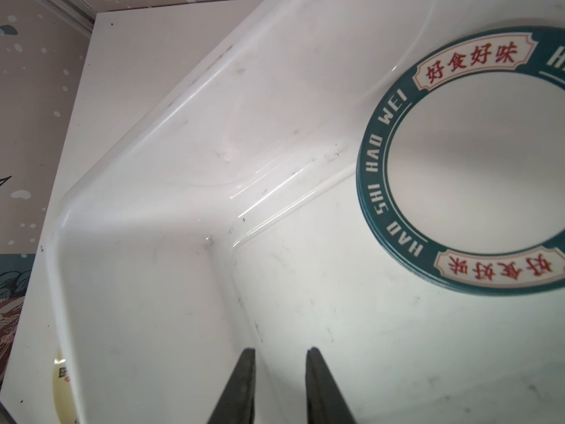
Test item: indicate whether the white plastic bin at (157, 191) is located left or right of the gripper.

left

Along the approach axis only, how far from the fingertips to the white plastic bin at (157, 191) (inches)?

5.3

